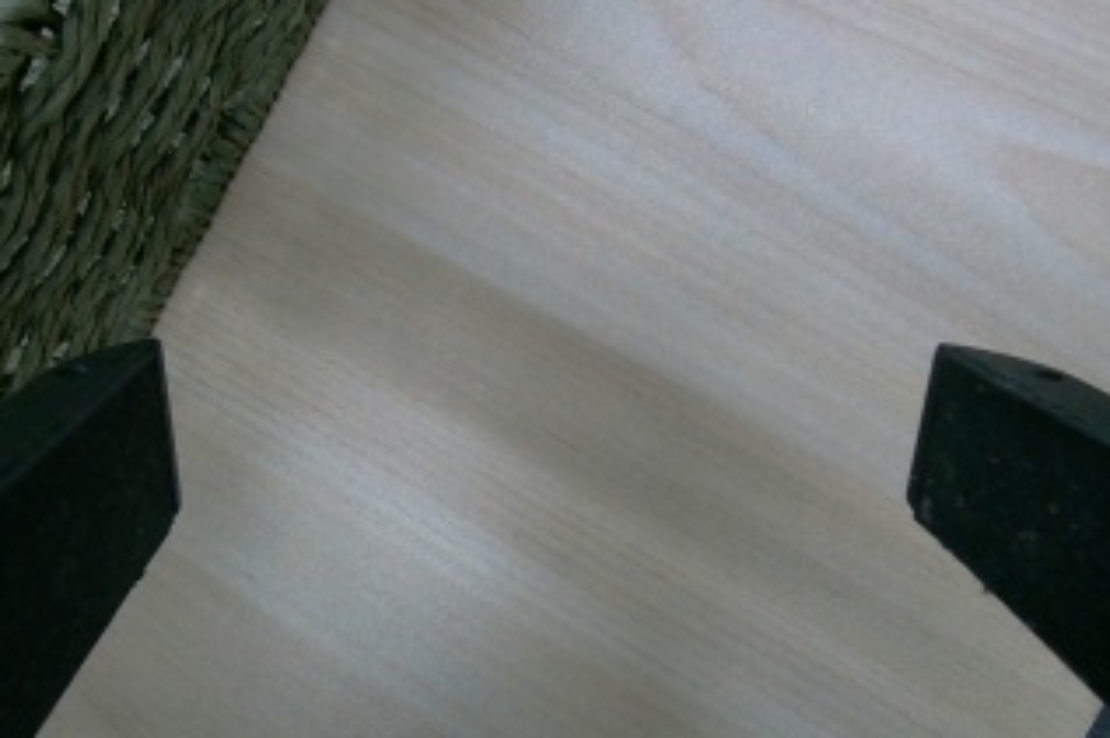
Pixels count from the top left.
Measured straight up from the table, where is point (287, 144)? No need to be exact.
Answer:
roughly 0 inches
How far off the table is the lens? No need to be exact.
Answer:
roughly 6 inches
